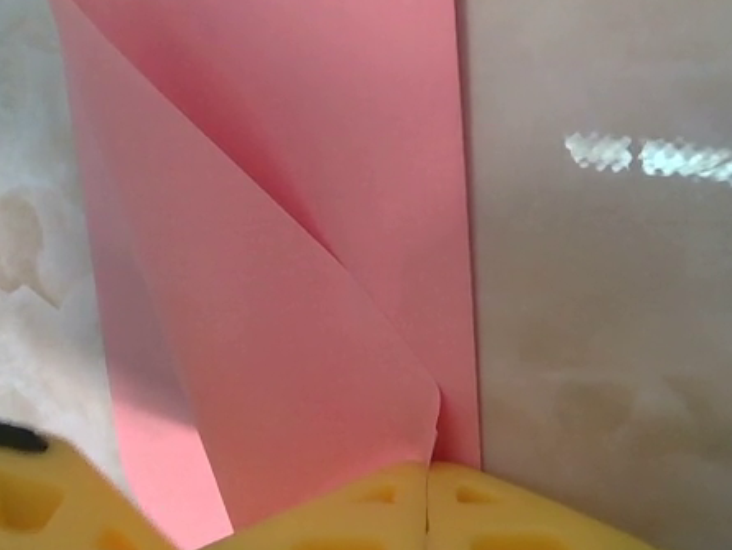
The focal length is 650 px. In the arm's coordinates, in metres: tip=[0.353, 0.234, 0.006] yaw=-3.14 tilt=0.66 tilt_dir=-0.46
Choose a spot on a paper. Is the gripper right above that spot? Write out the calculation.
Paper: pixel (268, 122)
Spot straight below the gripper: (432, 493)
Offset right in the picture ≈ -0.027 m
Offset up in the picture ≈ 0.053 m
Picture right, in the arm's axes = (cos(yaw), sin(yaw)) = (cos(-3.14), sin(-3.14)) = (-1.000, -0.002)
Picture up, in the arm's axes = (-sin(yaw), cos(yaw)) = (0.002, -1.000)
Move = offset right × picture right + offset up × picture up = -0.027 × (-1.000, -0.002) + 0.053 × (0.002, -1.000) = (0.027, -0.053) m
Target = tip + move = (0.353, 0.234) + (0.027, -0.053) = (0.380, 0.181) m
Length of the move = √(0.027² + (-0.053)²) = 0.059 m
Lined up (within 0.02 m)? 0.059 ≥ 0.02, so no
